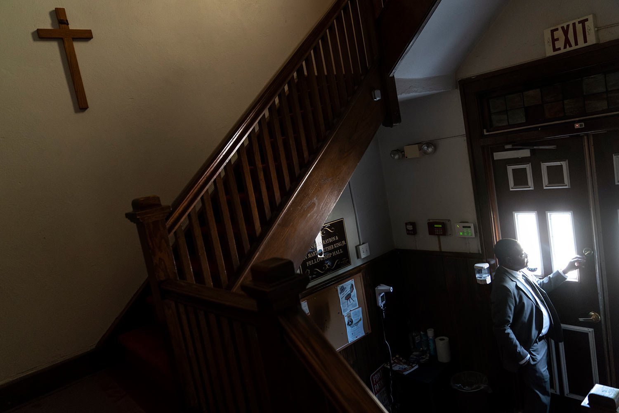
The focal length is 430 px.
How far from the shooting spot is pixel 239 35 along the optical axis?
3.76 m

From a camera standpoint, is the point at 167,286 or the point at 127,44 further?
the point at 127,44

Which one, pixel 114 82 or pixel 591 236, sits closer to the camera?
pixel 114 82

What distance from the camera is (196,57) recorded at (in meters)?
3.46

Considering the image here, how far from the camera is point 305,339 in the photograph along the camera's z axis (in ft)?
3.89

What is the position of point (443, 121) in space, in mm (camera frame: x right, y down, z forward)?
(1351, -856, 4344)

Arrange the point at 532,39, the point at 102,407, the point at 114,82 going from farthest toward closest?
1. the point at 532,39
2. the point at 114,82
3. the point at 102,407

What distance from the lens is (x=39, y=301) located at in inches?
104

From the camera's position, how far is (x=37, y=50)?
2.66m

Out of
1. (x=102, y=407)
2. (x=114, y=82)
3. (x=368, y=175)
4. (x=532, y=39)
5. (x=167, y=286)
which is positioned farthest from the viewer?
(x=368, y=175)

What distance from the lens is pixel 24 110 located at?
103 inches

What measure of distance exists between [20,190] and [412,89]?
121 inches

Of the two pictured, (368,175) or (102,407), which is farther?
(368,175)

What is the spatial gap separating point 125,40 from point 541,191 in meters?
3.66

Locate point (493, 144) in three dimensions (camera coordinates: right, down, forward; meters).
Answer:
(1.74, -0.58, 4.07)

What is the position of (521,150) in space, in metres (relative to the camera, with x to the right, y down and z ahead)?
(1.94, -0.51, 3.93)

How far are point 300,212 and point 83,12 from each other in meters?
1.98

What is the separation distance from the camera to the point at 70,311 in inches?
109

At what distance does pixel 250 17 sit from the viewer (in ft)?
12.6

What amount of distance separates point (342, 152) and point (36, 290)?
2106 millimetres

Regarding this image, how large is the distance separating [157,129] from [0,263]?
1.33 m

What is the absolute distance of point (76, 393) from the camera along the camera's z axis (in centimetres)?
258

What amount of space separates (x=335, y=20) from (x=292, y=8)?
1395 millimetres
